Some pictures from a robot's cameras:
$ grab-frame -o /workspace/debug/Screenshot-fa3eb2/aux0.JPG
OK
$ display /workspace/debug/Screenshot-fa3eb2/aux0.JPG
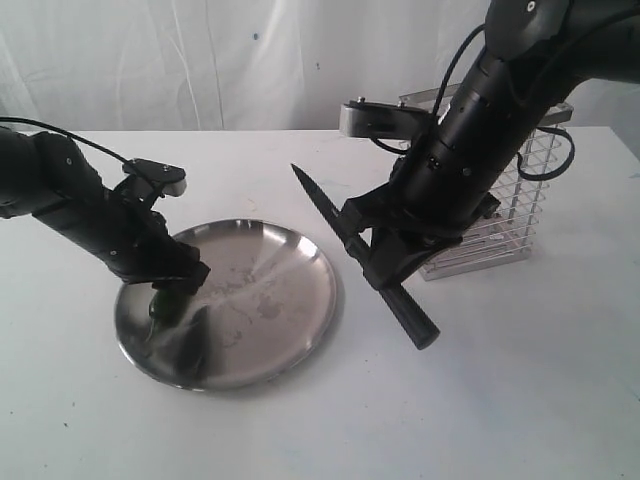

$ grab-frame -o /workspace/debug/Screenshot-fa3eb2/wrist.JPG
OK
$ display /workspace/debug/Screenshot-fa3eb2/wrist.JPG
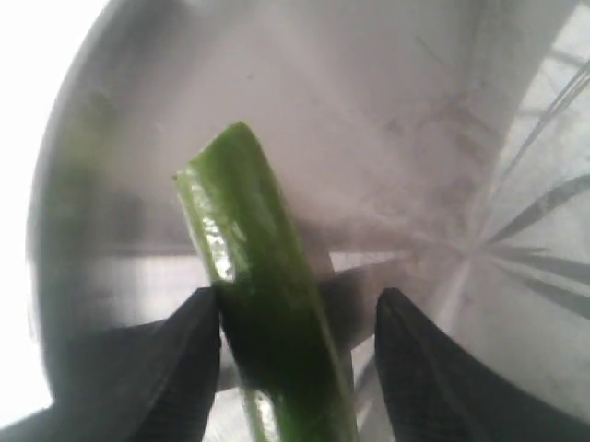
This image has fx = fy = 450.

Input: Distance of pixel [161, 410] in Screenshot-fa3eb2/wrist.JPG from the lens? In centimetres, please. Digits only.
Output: 8.4
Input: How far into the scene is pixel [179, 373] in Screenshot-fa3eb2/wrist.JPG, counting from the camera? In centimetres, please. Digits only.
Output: 9.4
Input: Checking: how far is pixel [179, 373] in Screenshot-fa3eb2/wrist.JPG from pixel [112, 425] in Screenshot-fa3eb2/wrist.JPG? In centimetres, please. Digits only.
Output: 2.8
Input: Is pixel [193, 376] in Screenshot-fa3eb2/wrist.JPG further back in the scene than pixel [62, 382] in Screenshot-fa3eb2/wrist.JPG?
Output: no
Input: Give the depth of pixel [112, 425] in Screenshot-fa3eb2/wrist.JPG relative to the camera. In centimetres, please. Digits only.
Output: 6.6
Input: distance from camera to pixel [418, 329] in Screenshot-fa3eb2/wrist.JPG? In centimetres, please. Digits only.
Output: 9.9
